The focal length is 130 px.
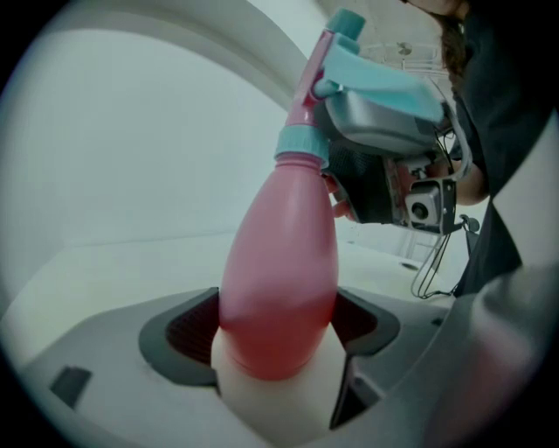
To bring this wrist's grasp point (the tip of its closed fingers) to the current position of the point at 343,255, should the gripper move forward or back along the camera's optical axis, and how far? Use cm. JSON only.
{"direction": "forward", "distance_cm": 24.4}

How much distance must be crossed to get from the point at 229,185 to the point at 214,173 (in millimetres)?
60

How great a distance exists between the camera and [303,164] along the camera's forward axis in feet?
0.26

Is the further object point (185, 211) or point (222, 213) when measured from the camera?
point (222, 213)

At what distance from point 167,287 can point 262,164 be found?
47.2 centimetres

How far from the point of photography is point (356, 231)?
59.24 inches

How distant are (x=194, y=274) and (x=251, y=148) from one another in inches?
16.65

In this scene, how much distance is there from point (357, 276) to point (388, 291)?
71mm

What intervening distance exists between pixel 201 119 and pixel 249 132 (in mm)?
169

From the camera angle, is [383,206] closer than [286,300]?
No

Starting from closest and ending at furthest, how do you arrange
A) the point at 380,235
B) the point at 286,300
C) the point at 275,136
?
the point at 286,300
the point at 275,136
the point at 380,235

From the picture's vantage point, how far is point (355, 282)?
0.23m

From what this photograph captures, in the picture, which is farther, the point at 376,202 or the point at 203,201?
the point at 203,201

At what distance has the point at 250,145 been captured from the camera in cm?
41.6

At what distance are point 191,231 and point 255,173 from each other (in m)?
0.29

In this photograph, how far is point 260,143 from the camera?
444 millimetres

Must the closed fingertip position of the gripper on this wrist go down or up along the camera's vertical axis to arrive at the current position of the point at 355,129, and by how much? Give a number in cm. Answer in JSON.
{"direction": "up", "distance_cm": 9.9}

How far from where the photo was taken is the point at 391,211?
11.2cm

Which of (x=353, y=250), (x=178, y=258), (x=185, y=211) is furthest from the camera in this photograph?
(x=353, y=250)

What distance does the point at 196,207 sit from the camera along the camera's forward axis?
0.34 metres

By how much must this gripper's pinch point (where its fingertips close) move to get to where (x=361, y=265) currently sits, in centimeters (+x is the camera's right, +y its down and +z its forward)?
(20.2, 5.3, 18.8)

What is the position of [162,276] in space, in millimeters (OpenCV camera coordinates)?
(-177, 81, 155)

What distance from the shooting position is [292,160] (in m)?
0.08

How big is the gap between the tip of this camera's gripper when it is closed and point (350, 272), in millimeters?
220

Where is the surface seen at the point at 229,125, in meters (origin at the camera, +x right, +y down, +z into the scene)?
(-0.154, -0.305, 0.338)

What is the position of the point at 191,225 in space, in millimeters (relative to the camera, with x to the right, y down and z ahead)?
(-247, 3, 333)

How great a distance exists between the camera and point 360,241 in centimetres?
148.3
